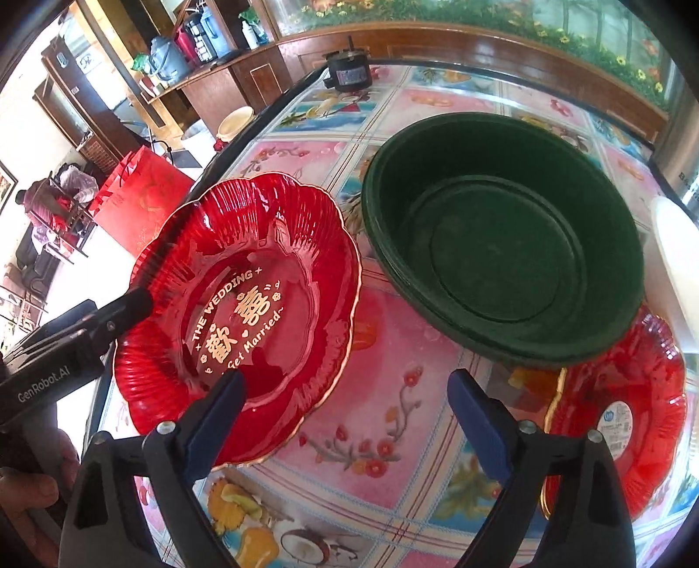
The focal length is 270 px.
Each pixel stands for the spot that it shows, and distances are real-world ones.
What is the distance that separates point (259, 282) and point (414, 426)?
5.76 inches

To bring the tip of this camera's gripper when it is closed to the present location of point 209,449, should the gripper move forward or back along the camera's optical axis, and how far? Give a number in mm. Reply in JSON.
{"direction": "back", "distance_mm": 58}

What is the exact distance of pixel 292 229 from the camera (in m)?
0.18

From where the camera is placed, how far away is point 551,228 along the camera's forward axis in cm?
15.9

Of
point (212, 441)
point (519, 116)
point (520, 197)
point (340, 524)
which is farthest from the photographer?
point (519, 116)

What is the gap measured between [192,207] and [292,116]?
0.22m

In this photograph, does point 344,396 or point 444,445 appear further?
point 344,396

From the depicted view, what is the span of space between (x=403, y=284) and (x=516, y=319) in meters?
0.10

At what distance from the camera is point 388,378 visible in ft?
0.52

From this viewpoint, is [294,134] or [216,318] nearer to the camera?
[216,318]

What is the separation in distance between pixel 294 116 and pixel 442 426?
1.265 ft

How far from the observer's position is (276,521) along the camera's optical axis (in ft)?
0.43

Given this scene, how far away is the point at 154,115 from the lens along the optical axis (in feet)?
3.96

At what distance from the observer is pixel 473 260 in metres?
0.17

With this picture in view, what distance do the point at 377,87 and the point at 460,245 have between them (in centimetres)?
29.4

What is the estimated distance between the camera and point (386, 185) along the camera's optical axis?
16.4 cm

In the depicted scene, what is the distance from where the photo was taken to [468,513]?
0.365 feet

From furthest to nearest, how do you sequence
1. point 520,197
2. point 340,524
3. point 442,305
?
point 520,197, point 340,524, point 442,305

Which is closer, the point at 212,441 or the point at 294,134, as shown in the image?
the point at 212,441

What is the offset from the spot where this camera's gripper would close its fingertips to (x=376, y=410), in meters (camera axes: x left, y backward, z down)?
(-0.017, -0.022, 0.032)

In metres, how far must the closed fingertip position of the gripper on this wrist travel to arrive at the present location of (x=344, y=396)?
0.04

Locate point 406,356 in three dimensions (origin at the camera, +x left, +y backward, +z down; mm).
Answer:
(-37, -160, 37)

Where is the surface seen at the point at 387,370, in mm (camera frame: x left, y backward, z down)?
(-25, -159, 46)

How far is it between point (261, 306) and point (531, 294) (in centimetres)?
19.0

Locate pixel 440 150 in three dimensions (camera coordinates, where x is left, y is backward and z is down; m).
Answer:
(-0.071, -0.175, -0.111)

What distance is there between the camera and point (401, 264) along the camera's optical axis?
0.377 feet

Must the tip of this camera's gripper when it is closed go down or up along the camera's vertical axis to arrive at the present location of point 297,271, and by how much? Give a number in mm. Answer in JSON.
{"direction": "up", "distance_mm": 54}
